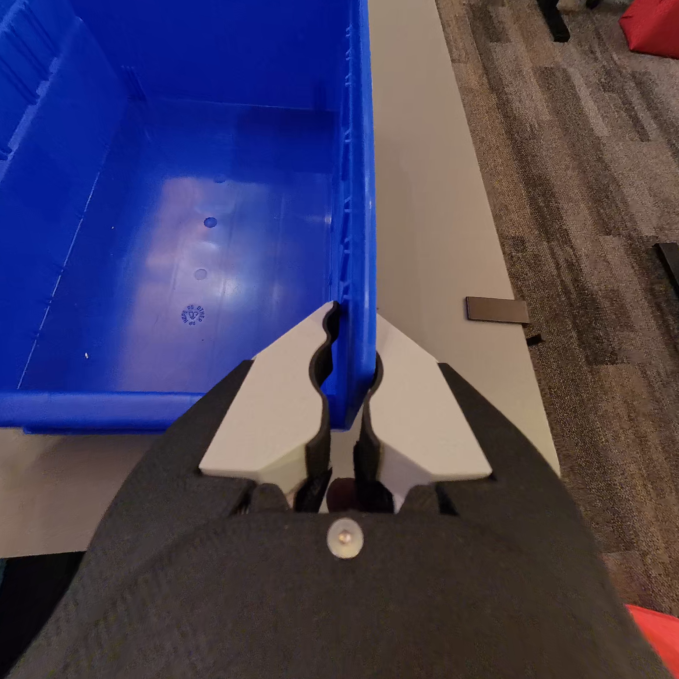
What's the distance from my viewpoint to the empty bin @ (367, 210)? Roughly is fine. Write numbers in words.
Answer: eleven centimetres
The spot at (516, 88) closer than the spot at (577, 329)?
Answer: no
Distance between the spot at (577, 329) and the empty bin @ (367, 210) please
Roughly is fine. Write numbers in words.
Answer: one hundred eighteen centimetres
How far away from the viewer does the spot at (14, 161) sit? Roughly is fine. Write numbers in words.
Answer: eighteen centimetres
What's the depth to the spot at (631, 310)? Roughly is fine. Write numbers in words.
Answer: one hundred two centimetres
